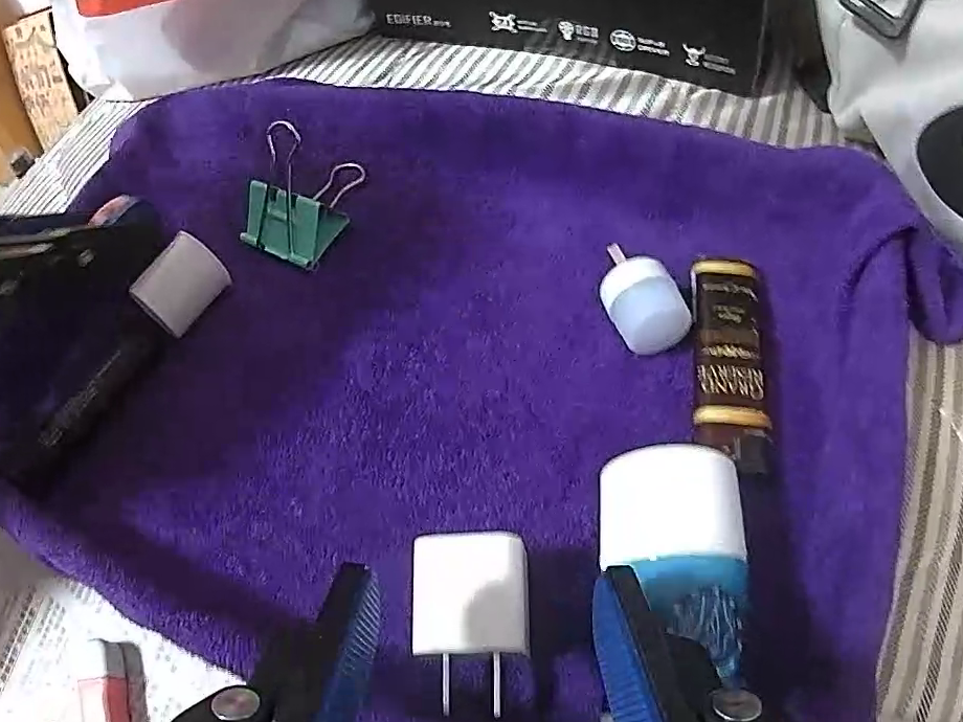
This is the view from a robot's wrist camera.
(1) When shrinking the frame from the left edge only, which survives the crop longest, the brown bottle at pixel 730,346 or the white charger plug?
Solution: the brown bottle
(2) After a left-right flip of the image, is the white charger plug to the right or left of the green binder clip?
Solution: left
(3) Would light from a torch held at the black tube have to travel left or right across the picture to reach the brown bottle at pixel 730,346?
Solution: right
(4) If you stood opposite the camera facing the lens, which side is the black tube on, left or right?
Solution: right
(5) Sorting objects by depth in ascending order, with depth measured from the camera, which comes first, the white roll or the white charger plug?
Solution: the white charger plug
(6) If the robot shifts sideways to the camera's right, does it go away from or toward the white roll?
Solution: away from
